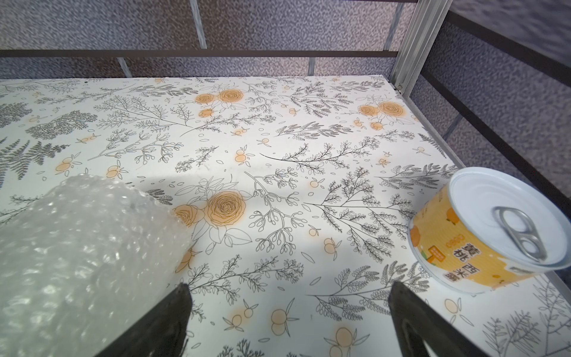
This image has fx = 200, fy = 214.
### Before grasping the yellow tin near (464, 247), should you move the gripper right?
Yes.

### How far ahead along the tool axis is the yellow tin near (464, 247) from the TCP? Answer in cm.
4.3 centimetres or so.

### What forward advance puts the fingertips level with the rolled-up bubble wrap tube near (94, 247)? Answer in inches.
Still 0.7 inches.

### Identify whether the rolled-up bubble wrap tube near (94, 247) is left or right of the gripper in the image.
Left!

